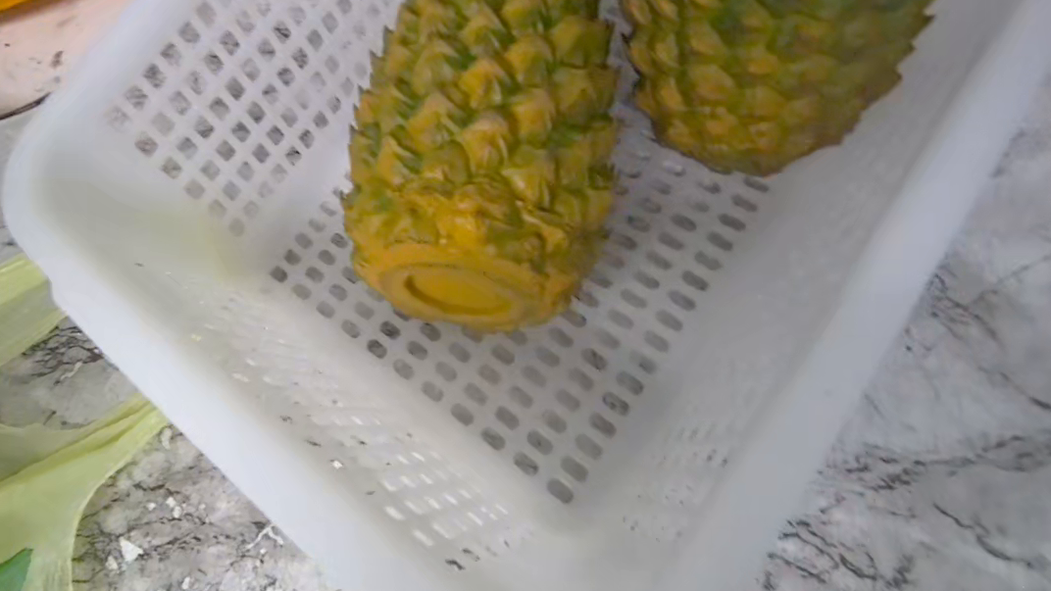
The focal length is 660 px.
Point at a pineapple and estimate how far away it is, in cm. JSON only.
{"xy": [479, 197], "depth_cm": 19.7}
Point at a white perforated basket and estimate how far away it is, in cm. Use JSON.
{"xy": [552, 483], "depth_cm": 25.6}
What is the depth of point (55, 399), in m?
0.34
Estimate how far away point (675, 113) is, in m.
0.25
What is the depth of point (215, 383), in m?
0.19
